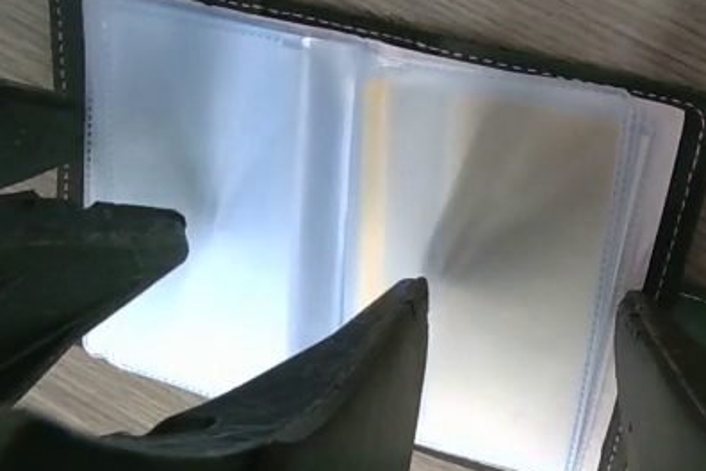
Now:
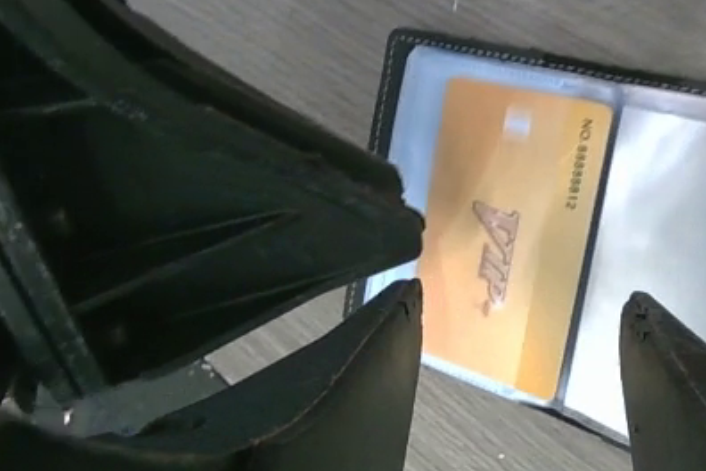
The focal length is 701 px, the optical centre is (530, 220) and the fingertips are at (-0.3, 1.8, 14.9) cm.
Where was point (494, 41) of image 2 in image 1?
out of view
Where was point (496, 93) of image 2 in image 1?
[213, 53]
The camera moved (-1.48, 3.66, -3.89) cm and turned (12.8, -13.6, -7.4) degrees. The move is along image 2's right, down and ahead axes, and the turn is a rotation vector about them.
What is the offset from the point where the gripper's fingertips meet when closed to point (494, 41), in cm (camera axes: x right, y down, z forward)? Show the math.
In image 1: out of view, so can't triangulate
Estimated depth ≈ 21.2 cm
Right of the camera = (x - centre x) * depth / focal length = (494 - 530) * 21.2 / 701 = -1.1 cm
Down from the camera = (y - centre y) * depth / focal length = (41 - 220) * 21.2 / 701 = -5.4 cm
From the fingertips = (right, down, depth) - fingertips = (-1.1, -5.4, 21.2) - (-0.3, 1.8, 14.9) = (-0.8, -7.2, 6.3) cm
Would closing now pinch that exact spot? no
